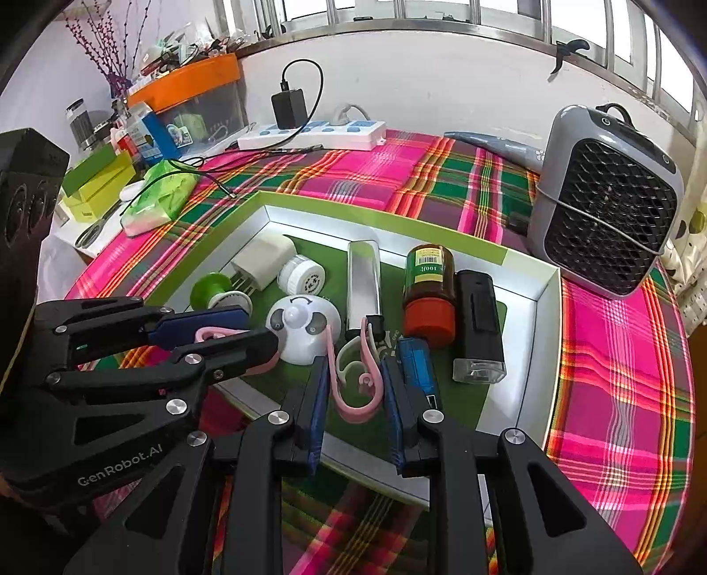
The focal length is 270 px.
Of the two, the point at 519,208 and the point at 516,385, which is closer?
the point at 516,385

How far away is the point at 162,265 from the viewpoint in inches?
9.11

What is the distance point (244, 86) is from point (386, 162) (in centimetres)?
50.3

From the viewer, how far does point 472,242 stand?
0.508ft

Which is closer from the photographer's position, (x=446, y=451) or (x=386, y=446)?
(x=446, y=451)

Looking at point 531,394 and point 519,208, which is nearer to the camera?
point 531,394

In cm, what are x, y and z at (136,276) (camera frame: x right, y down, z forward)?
(-23.4, -2.3, 22.8)

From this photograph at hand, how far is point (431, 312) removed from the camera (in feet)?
0.428

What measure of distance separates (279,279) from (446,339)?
0.104m

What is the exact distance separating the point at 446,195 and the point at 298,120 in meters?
0.283

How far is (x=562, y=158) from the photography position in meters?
0.116

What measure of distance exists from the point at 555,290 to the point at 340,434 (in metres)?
0.146

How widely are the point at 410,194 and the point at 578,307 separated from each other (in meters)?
0.176

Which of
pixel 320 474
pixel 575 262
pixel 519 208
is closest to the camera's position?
pixel 320 474

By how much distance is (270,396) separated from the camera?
140 mm

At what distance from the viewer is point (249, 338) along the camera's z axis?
4.55 inches

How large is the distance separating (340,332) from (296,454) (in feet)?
0.278

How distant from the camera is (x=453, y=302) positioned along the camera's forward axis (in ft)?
0.442

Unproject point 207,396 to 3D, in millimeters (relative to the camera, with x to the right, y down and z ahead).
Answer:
(-88, 61, 143)

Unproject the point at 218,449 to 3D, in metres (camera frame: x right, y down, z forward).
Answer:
(-0.040, 0.046, 0.065)

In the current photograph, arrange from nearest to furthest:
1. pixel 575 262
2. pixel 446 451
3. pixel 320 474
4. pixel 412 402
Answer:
pixel 446 451, pixel 412 402, pixel 320 474, pixel 575 262

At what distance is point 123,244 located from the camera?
0.916 ft

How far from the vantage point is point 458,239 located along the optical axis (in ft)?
0.524
